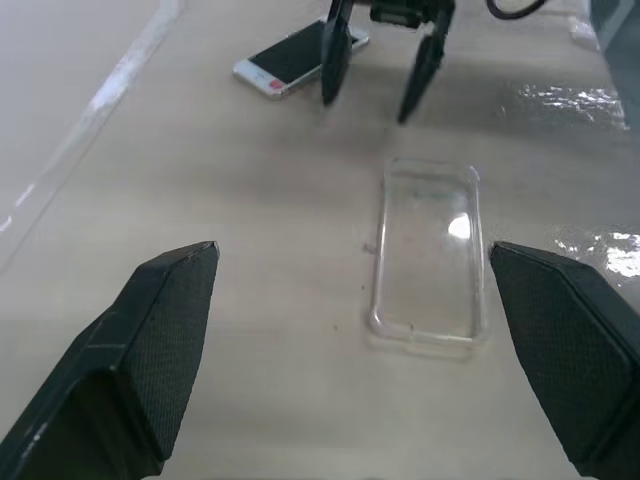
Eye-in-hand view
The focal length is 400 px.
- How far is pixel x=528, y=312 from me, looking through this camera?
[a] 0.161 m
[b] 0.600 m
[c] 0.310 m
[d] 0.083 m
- [d] 0.083 m
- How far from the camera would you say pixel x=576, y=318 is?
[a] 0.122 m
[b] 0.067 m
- [b] 0.067 m
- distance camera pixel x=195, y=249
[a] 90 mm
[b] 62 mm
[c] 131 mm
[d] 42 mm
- [a] 90 mm
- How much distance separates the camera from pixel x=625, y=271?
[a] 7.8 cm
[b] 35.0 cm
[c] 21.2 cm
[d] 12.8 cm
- [c] 21.2 cm
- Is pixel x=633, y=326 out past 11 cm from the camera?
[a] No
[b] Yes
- [a] No
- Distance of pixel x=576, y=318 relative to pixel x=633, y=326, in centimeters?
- 0.8 cm.
